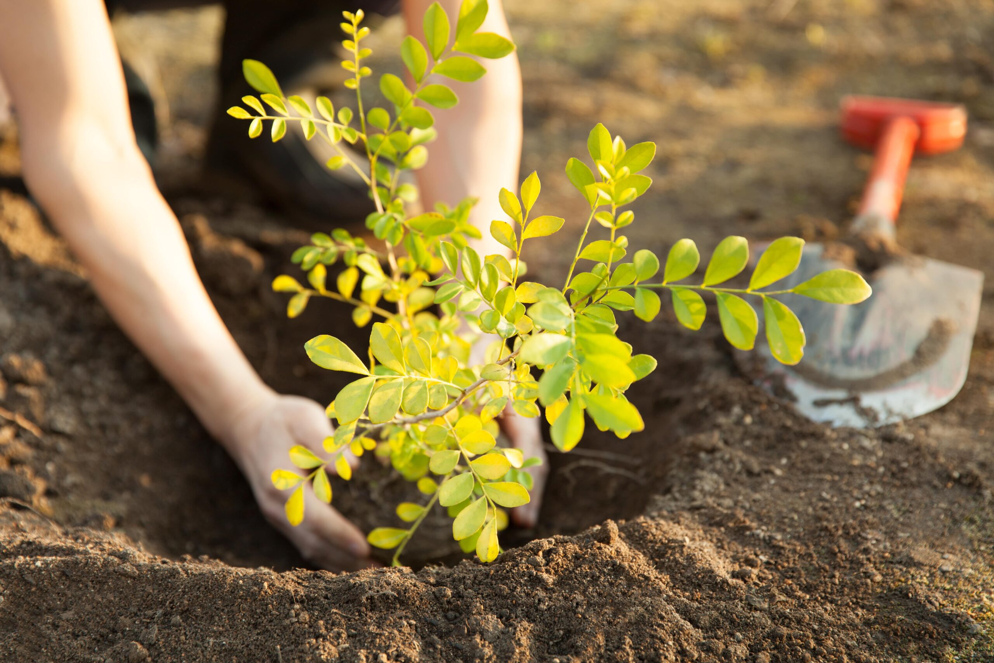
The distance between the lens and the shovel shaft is 1045 mm.
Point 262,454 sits 741 mm from the camera.
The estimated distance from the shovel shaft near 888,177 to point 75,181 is 792 mm.
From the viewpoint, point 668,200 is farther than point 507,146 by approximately 356 mm.
